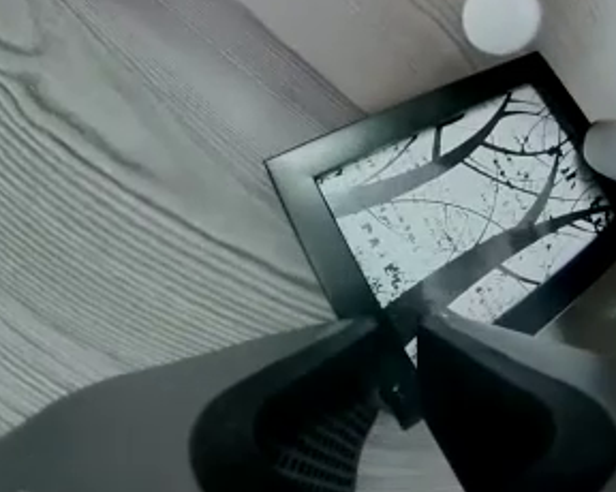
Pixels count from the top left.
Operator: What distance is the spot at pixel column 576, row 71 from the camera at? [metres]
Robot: 0.139 m
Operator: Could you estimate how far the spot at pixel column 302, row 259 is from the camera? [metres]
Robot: 0.131 m
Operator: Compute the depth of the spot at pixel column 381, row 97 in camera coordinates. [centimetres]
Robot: 19.4 cm
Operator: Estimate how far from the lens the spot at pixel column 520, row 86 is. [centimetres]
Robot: 11.3 cm
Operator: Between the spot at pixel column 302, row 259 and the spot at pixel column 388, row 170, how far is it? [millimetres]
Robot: 48 mm
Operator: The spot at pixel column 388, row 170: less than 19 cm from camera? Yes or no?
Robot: yes
